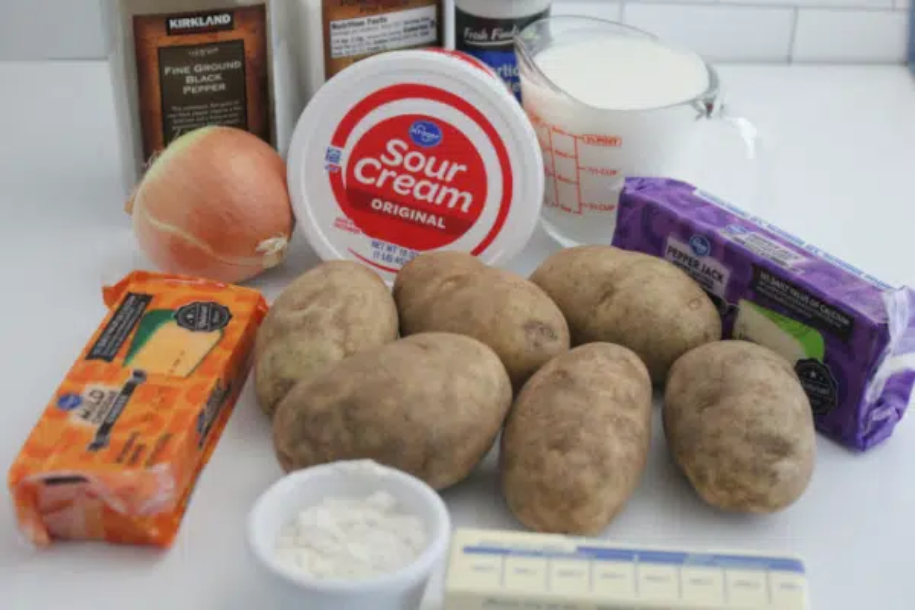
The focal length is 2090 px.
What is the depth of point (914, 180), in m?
1.091
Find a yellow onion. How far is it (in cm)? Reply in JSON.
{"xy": [214, 206], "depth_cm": 95.0}
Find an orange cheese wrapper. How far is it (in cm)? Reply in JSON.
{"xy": [138, 412], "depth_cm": 84.4}
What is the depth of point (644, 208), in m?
0.940
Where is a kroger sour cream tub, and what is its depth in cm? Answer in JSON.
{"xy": [417, 163], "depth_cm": 97.2}
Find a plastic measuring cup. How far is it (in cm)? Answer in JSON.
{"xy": [626, 130], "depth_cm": 97.4}
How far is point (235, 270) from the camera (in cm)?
97.1
